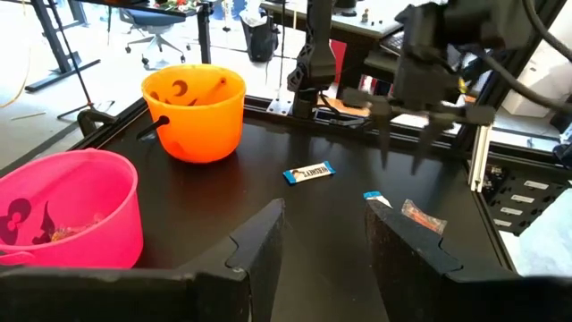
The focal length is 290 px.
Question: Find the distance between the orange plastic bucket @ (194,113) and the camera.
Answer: Around 440 millimetres.

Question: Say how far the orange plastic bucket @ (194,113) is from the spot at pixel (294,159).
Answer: Around 216 millimetres.

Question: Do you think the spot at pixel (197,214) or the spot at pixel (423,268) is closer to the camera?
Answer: The spot at pixel (423,268).

